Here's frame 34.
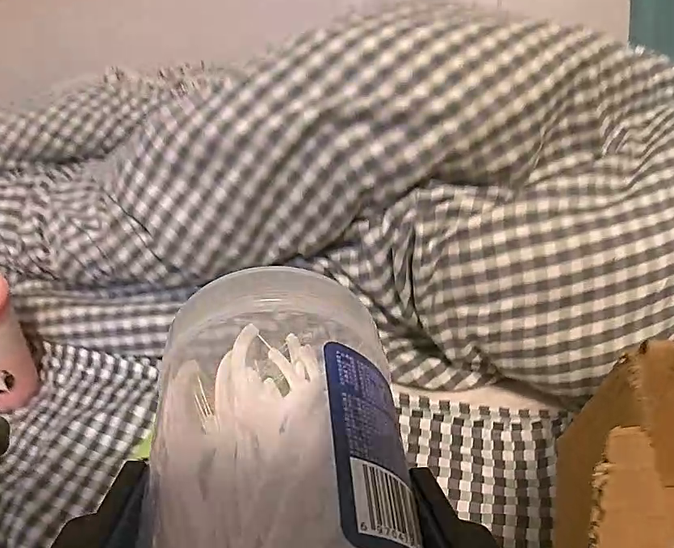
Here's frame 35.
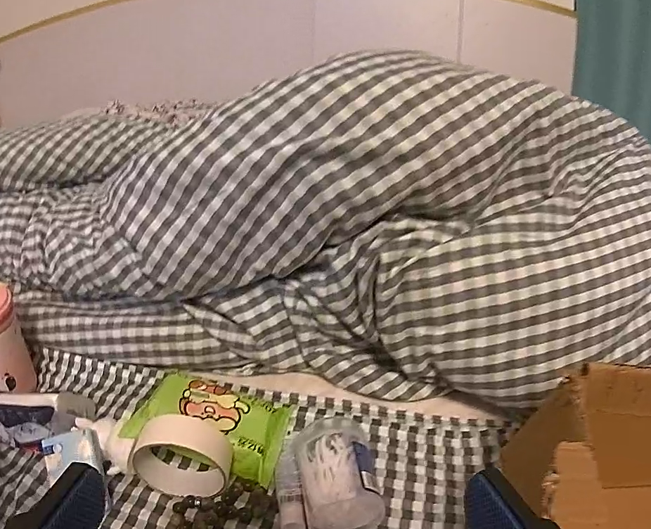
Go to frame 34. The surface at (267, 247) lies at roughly 18 inches from the camera.
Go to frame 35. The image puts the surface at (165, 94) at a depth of 48 inches.
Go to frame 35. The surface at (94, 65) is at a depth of 47 inches.
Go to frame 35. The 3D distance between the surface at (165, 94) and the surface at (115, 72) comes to 8 inches.
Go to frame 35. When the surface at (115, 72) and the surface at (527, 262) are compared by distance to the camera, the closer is the surface at (527, 262).
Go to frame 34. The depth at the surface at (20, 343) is 18 inches.
